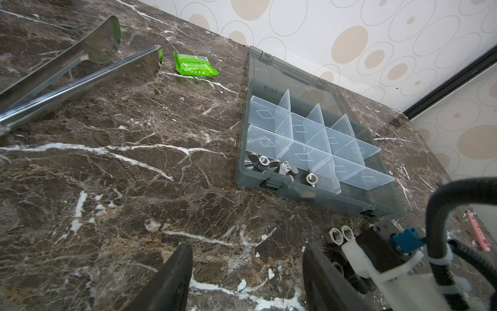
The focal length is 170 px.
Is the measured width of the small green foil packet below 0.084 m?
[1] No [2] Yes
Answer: 2
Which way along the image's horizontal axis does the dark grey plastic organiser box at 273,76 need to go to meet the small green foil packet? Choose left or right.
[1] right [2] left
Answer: 2
